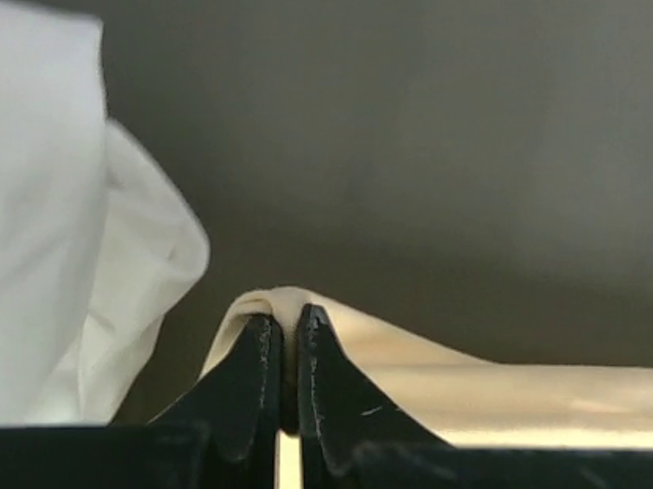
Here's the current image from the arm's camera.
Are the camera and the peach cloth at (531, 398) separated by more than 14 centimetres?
yes
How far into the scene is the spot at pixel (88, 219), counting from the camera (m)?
0.133 metres
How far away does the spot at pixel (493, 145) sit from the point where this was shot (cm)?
25.9 centimetres
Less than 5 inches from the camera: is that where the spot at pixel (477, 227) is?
no
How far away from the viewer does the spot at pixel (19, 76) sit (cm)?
11.7 centimetres
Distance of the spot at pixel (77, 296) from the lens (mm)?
140 millimetres
